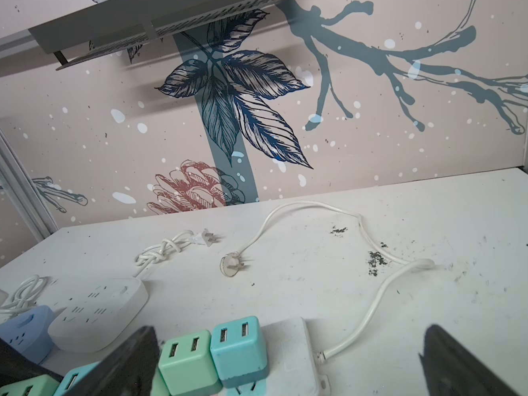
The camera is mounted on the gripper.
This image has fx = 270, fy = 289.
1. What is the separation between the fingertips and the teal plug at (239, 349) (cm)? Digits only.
14.6
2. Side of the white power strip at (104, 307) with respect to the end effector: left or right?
left
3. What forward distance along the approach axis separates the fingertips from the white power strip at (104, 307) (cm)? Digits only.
19.5
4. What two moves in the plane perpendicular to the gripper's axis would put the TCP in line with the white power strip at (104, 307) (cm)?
24.9 to the left, then 21.5 down
